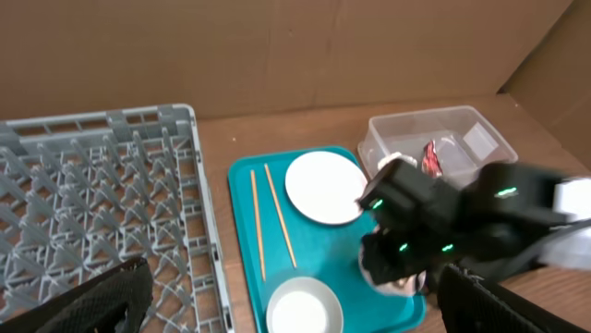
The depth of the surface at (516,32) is 80.7 cm.
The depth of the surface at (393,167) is 31.8 cm.
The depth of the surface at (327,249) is 58.5 cm.
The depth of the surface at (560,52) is 84.9 cm.
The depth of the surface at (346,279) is 55.3 cm.
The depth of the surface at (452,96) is 95.8 cm.
